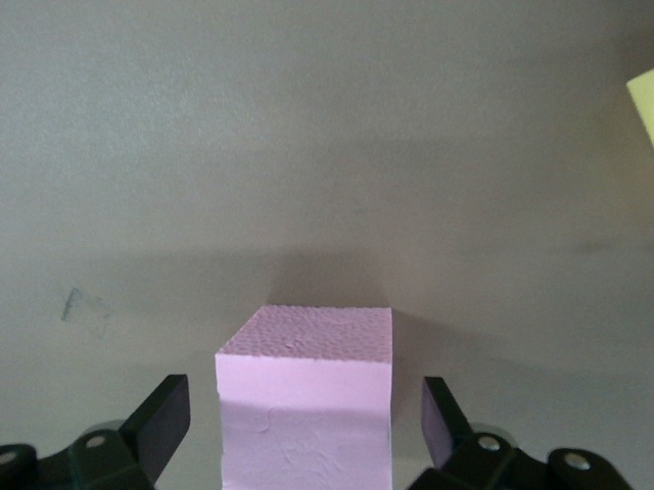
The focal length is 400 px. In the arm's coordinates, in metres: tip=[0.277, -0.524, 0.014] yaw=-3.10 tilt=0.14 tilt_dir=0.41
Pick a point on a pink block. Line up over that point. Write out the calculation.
Pink block: at (306, 404)
Where the gripper would land: (305, 398)
Offset right in the picture ≈ 0.009 m
Offset up in the picture ≈ 0.020 m
Picture right, in the arm's axes = (cos(yaw), sin(yaw)) = (cos(-3.10), sin(-3.10)) = (-0.999, -0.042)
Picture up, in the arm's axes = (-sin(yaw), cos(yaw)) = (0.042, -0.999)
Move = offset right * picture right + offset up * picture up = 0.009 * (-0.999, -0.042) + 0.020 * (0.042, -0.999) = (-0.008, -0.020) m
New position = tip + move = (0.277, -0.524) + (-0.008, -0.020) = (0.269, -0.544) m
Distance to move = sqrt((-0.008)^2 + (-0.020)^2) = 0.022 m
Already lined up (within 0.02 m)? 0.022 >= 0.02, so no
